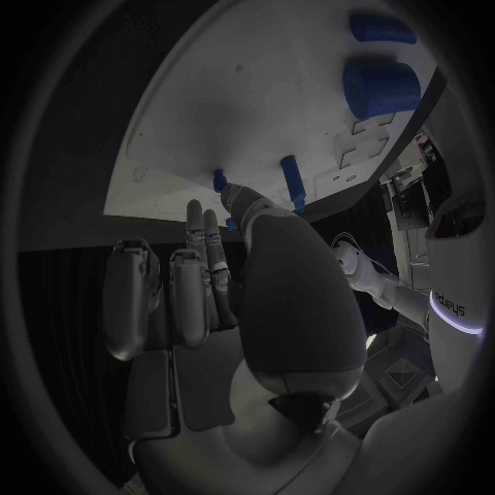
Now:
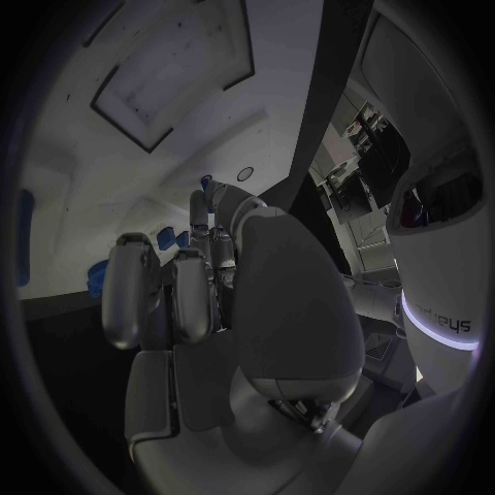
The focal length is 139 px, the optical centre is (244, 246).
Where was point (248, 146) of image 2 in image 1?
[359, 168]
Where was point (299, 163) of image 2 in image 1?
[376, 174]
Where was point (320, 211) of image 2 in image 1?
[380, 212]
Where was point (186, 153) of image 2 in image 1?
[337, 166]
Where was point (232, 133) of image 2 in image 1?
[357, 163]
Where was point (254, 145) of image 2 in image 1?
[361, 168]
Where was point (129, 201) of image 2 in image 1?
[302, 178]
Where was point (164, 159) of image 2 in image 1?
[328, 166]
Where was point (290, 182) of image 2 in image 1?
[367, 183]
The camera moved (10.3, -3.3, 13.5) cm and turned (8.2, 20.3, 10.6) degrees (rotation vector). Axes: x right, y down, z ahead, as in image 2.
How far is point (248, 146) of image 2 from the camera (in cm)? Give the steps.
Same point in image 1: (359, 168)
Lens distortion: too large to triangulate
Depth by eye: about 12.0 cm
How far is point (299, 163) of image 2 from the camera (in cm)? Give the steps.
Same point in image 1: (376, 174)
Lens distortion: too large to triangulate
Depth by eye: about 23.0 cm
